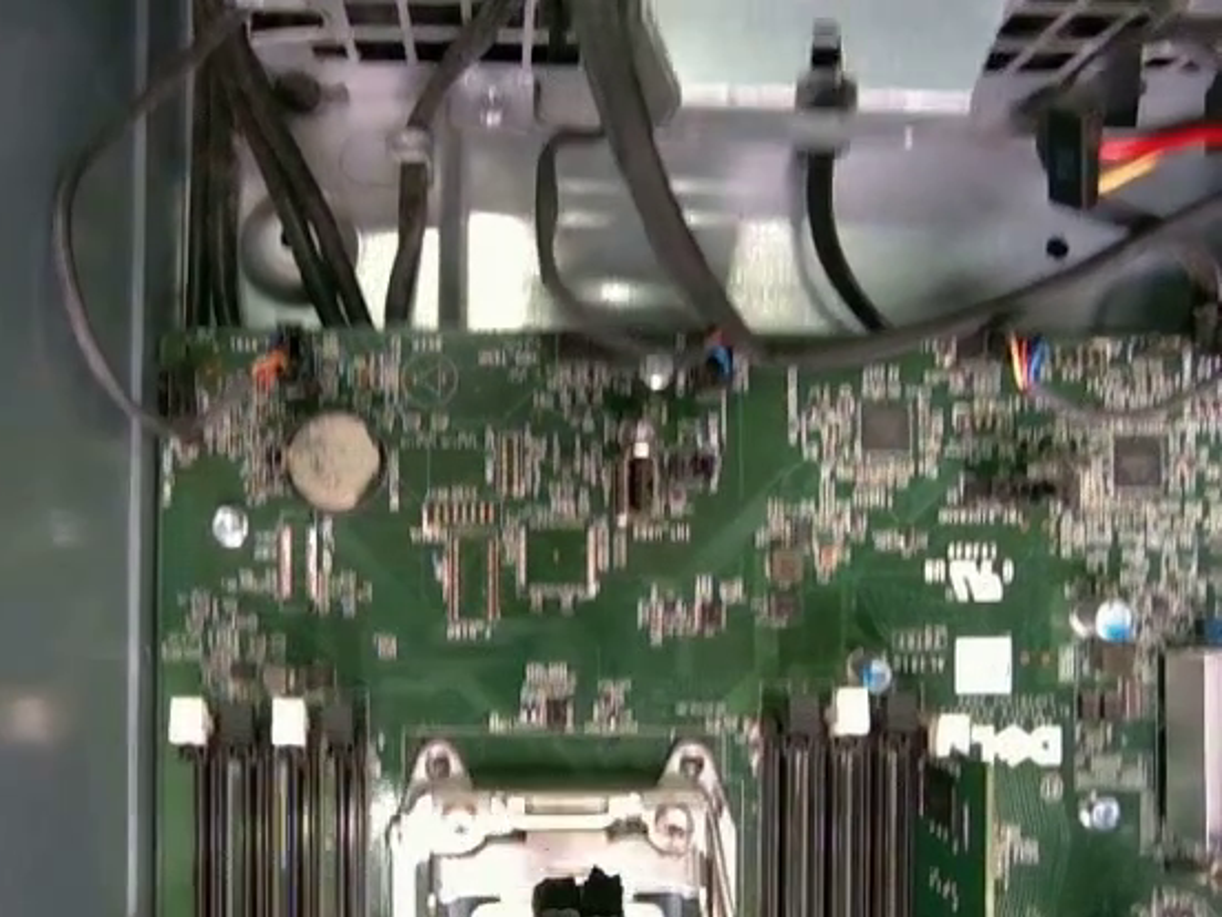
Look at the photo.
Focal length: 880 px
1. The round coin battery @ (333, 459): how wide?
2.1 cm
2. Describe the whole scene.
A green motherboard covered in small components sits in a metal computer case, with a round coin battery near its upper left. A metal processor socket sits at the bottom centre between two banks of memory slots. Dark cables, some with coloured wires, run across the silver metal above the board.
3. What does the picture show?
It shows the inside of a computer case, with a green Dell circuit board and dark cables running above it.
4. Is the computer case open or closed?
Open
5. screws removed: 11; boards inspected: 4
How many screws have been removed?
11 screws
